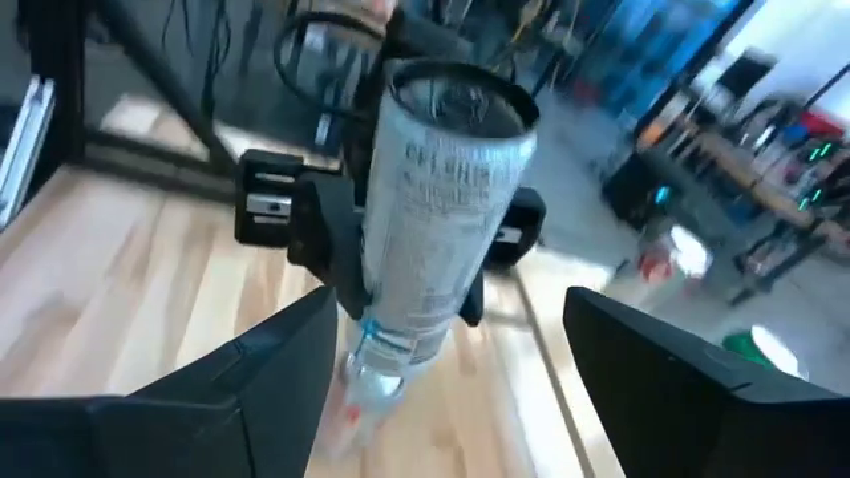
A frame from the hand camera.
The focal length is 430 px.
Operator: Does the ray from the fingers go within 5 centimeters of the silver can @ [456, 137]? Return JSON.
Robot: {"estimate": true}
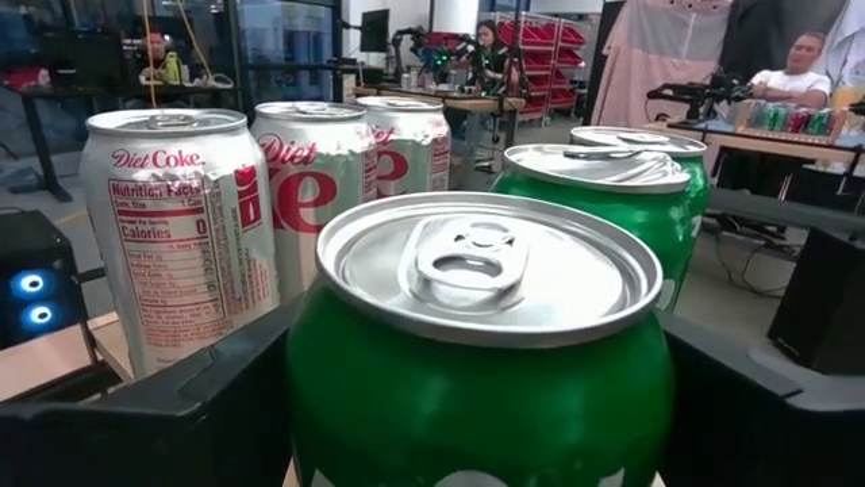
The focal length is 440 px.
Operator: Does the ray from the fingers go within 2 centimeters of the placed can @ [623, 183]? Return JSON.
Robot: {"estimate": false}
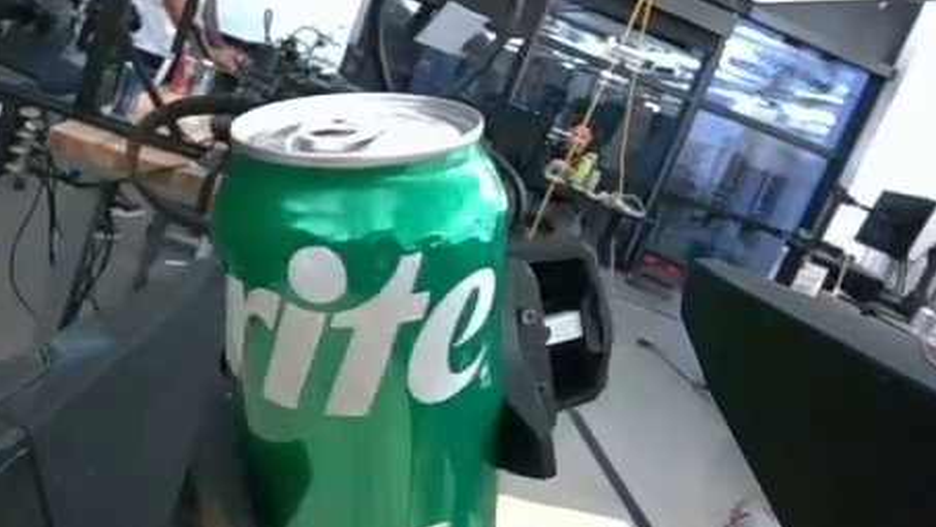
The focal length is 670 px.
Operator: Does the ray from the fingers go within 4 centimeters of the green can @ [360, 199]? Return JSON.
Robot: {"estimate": true}
